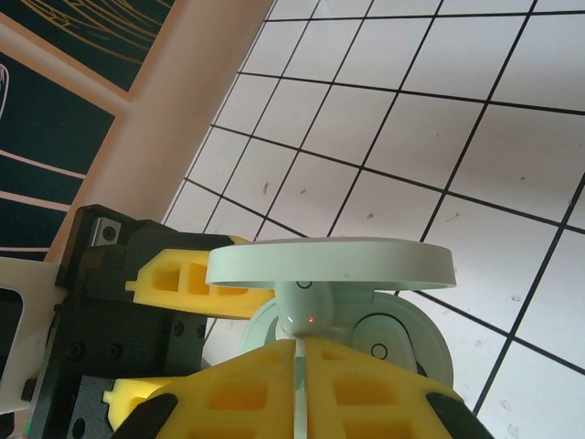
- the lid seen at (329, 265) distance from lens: 7.6 cm
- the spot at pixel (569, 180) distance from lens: 29.9 cm
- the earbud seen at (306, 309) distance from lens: 9.3 cm
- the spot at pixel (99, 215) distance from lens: 14.7 cm
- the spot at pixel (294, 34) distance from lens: 55.7 cm
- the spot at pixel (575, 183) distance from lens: 29.6 cm
